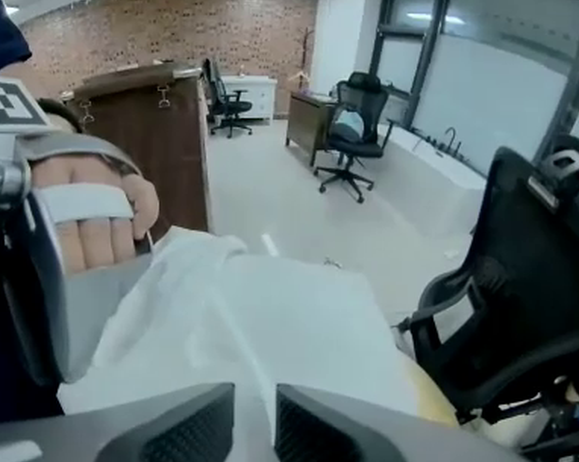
<question>How far from the camera would you say the spot at [152, 159] is (meters)?</question>
<answer>0.65 m.</answer>
<question>Depth reading at the spot at [328, 120] (meters)?</question>
<answer>2.35 m.</answer>
<question>Estimate the extra distance from the camera to the spot at [252, 103] compared with the spot at [129, 131]. Use meters.</question>
<answer>3.12 m.</answer>
<question>Could you estimate how far the spot at [281, 93] is from the camera (meters)?</question>
<answer>4.09 m.</answer>
<question>how far is the spot at [264, 220] from the spot at [152, 159] in real life
Use meters.</question>
<answer>1.23 m.</answer>
<question>So how far away from us is the spot at [222, 124] in this picture (meters)?</question>
<answer>3.54 m.</answer>
<question>Please tell me the depth of the spot at [264, 220] as seen from the camera. Use meters.</question>
<answer>1.86 m.</answer>
